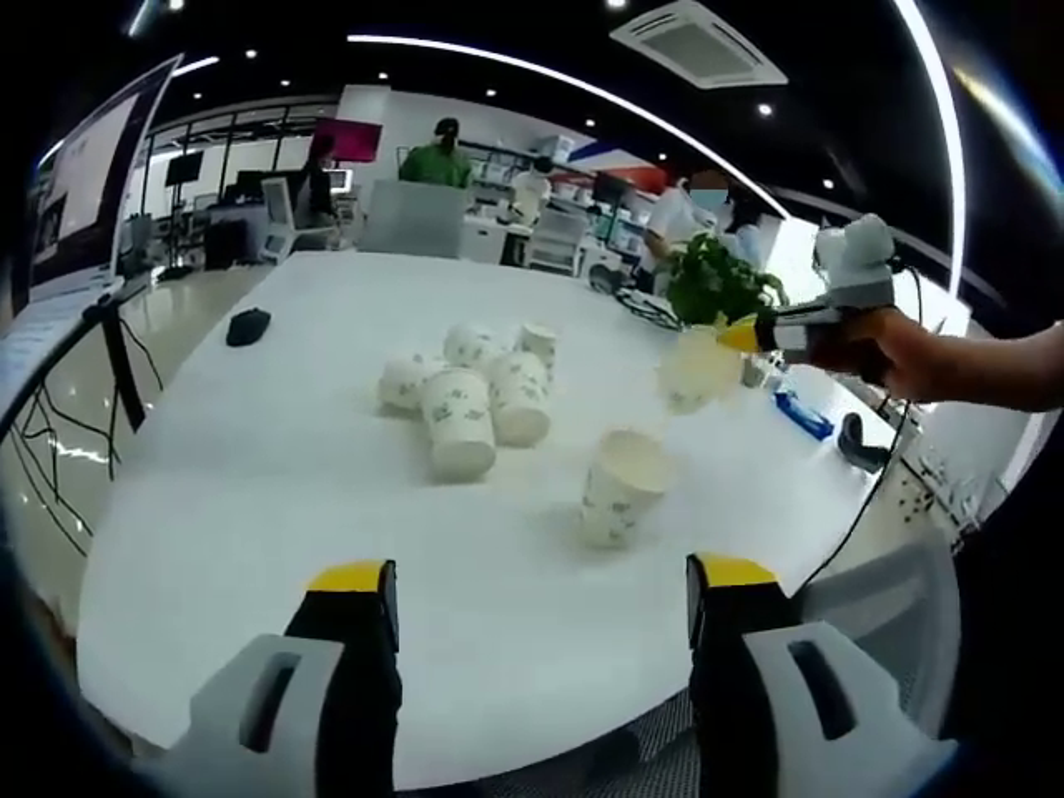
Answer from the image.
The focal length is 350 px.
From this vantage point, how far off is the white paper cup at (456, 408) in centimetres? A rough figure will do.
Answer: 30 centimeters
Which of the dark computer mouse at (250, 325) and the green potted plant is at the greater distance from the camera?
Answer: the green potted plant
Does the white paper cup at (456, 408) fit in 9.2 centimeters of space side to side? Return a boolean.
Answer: true
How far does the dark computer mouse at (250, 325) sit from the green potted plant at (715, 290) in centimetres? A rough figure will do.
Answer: 91 centimeters
